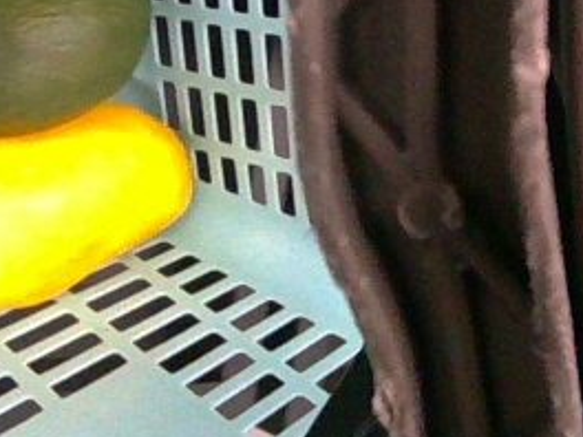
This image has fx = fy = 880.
**Question:** So how far away from us is the dark green avocado near <23, 32> in this picture?
**Answer:** Approx. 10.6 inches

**Question:** Straight-line distance, the yellow mango near <23, 210> to the point at <517, 230>?
**Answer:** Approx. 9.5 inches

**Question:** How far back from the lens is the yellow mango near <23, 210>?
**Answer:** Approx. 11.4 inches

